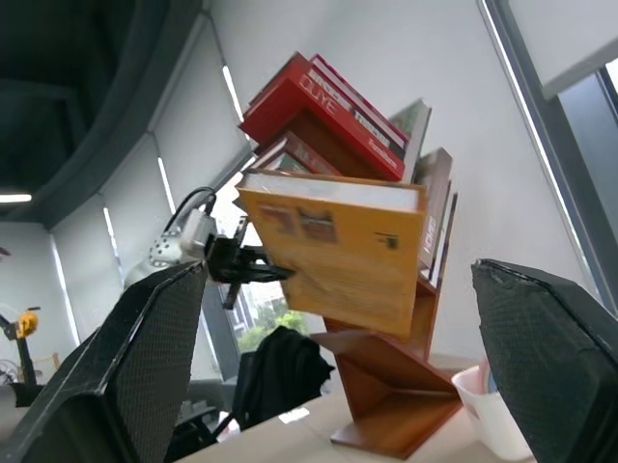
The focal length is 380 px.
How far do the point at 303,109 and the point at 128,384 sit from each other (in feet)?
1.710

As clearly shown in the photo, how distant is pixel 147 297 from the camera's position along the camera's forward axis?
0.241 ft

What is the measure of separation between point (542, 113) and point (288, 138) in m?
0.631

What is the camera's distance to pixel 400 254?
1.088ft

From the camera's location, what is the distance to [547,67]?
812 millimetres

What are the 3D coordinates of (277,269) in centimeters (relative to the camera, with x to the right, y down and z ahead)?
(-3.0, 4.4, 43.3)

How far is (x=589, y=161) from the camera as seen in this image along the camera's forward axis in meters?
0.784

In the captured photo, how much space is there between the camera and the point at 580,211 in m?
0.778

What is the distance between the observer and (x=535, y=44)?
825mm

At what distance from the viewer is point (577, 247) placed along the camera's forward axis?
0.781m

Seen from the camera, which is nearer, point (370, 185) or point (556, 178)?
point (370, 185)

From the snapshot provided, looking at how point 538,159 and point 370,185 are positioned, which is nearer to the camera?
point 370,185

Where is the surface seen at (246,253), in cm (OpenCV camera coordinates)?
(-7.0, 2.7, 46.8)

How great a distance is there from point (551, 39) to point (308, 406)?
0.966 meters

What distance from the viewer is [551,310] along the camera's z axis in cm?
6.9

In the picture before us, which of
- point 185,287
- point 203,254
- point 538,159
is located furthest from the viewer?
point 538,159

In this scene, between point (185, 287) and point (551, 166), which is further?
point (551, 166)

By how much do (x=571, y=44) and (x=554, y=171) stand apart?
0.258 meters

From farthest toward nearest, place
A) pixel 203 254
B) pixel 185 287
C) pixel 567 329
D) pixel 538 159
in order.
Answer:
pixel 538 159
pixel 203 254
pixel 185 287
pixel 567 329

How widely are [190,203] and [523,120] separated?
0.742m

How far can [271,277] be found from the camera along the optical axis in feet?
1.458

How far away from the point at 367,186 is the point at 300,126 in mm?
264

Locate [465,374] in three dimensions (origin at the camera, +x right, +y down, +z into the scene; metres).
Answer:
(0.204, 0.181, 0.478)
